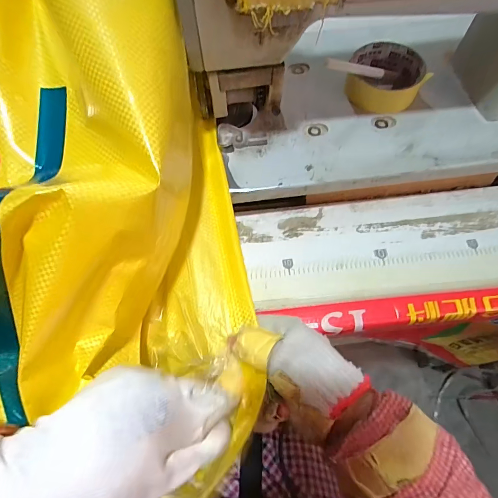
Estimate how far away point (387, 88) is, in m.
0.371
